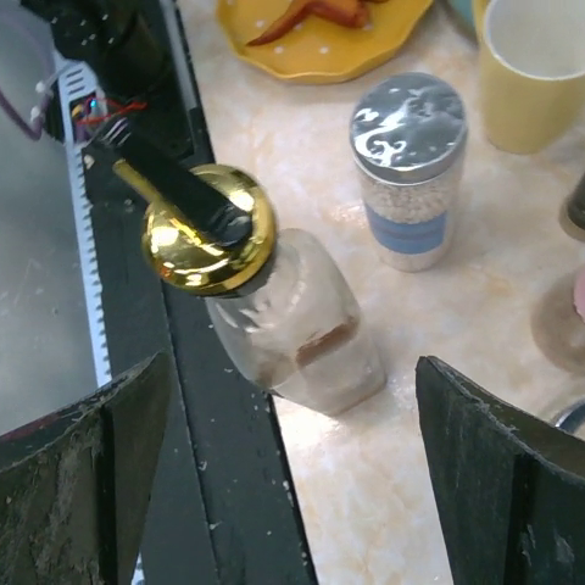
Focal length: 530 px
1. To group a napkin with the yellow mug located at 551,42, which side of the photo, left or right, should it be placed on?
right
2. For the yellow mug and the gold cap located at 207,268 to be equally far from the camera by moving only the gold cap located at 207,268, should the gold cap located at 207,268 go away from the camera or toward the camera?
away from the camera
3. For the yellow mug to switch to the other side of the gripper, must it move left or right in the camera's view?
left
